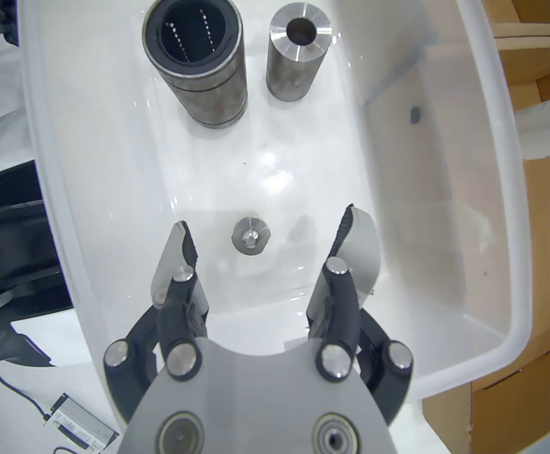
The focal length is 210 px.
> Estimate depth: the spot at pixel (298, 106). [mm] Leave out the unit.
171
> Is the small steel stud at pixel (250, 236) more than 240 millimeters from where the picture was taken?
no
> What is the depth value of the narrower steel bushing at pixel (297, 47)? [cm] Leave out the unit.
11.8
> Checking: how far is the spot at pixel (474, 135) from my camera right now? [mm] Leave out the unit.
87
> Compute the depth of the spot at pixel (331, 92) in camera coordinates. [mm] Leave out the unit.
170
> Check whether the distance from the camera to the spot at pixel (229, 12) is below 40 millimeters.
no
